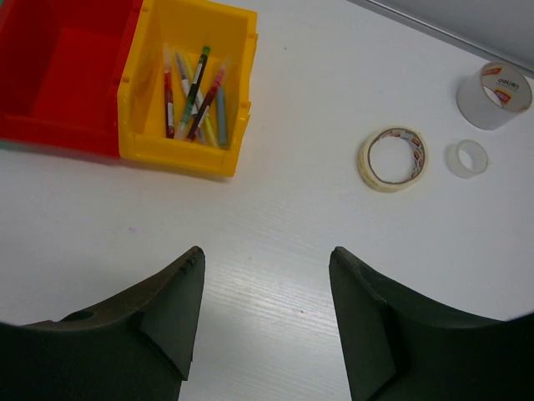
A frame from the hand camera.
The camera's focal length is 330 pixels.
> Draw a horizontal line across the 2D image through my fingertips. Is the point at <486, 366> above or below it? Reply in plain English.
In the 2D image, the point at <486, 366> is below the fingertips.
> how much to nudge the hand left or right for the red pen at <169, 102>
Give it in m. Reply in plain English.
The left/right gap between the gripper fingers and the red pen at <169, 102> measures 0.112 m left.
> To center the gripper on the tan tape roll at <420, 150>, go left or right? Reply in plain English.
In the photo, the tan tape roll at <420, 150> is found to the right of the gripper.
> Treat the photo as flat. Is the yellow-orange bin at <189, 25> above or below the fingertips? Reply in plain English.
In the photo, the yellow-orange bin at <189, 25> is above the fingertips.
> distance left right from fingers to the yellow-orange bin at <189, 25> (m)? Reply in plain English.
The left/right gap between the gripper fingers and the yellow-orange bin at <189, 25> measures 0.089 m left.
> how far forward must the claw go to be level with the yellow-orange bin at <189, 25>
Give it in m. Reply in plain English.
To be level with the yellow-orange bin at <189, 25>, the gripper must still advance 0.320 m.
